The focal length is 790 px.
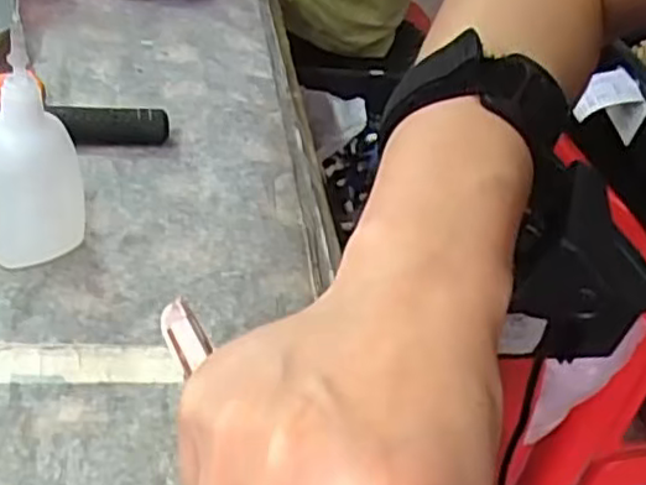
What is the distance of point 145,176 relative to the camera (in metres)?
0.404

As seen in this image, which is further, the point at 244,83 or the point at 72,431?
the point at 244,83

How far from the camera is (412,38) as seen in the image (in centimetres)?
134.6

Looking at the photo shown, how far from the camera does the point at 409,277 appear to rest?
0.210 m

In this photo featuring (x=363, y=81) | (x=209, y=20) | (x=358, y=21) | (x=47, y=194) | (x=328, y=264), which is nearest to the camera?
(x=47, y=194)

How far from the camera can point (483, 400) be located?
18.8 centimetres

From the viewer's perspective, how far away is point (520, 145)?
0.833 ft

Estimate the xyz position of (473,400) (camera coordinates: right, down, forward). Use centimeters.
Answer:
(3.4, 3.6, 18.6)

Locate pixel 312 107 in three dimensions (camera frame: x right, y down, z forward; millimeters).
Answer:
(-14, -167, 980)

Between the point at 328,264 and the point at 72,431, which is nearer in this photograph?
the point at 72,431

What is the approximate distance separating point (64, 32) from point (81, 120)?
14.9 cm

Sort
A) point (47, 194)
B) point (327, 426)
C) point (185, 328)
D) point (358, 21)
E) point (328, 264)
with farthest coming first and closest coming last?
1. point (358, 21)
2. point (328, 264)
3. point (47, 194)
4. point (185, 328)
5. point (327, 426)

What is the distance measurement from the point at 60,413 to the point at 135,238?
0.106 meters

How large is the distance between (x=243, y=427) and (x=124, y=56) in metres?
0.388

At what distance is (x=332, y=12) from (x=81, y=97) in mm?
786

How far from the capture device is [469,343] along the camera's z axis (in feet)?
0.653

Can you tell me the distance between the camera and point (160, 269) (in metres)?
0.346

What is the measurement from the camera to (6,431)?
26.5 cm

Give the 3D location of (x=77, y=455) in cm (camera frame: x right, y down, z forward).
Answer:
(-8.3, 7.2, 26.1)

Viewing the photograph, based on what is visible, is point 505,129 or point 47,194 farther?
point 47,194

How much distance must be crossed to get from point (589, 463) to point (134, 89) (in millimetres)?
947

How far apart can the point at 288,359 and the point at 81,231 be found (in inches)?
7.54

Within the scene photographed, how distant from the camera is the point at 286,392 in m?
0.176
